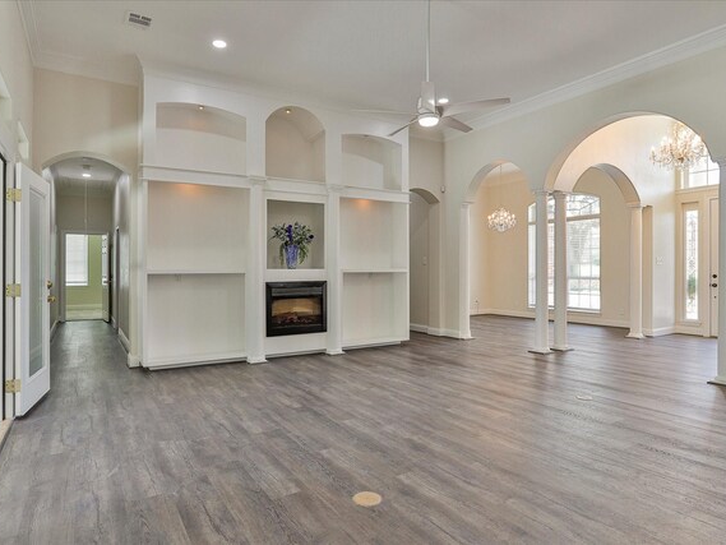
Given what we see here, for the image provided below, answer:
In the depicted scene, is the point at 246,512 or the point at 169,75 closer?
the point at 246,512

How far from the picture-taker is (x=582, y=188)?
35.6 ft

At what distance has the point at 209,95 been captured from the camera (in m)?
5.89

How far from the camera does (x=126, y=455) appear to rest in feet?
10.0

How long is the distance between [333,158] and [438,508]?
5291 millimetres

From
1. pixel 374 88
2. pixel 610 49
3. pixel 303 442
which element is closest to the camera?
pixel 303 442

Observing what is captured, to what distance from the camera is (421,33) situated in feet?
16.2

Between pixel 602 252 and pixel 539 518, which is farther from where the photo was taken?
pixel 602 252

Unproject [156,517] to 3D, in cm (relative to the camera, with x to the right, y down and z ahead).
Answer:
(-103, 122, 229)

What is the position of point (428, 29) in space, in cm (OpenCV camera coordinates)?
(64, -239, 464)

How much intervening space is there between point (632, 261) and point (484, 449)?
7056mm

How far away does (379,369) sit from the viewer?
5.79 metres

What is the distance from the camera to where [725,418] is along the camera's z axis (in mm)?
3937

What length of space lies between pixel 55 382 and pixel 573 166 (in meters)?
7.52

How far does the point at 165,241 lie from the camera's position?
5872 millimetres

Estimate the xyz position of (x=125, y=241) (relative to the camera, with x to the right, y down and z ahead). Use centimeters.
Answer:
(-393, -51, 761)

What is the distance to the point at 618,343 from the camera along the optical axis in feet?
25.7

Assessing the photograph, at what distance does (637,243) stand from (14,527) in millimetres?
9501

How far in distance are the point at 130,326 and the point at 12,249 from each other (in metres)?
2.44

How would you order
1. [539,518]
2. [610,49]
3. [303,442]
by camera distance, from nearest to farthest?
[539,518] < [303,442] < [610,49]

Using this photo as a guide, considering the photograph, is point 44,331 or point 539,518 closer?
point 539,518

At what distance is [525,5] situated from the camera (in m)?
4.45

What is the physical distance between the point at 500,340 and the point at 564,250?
6.57 ft
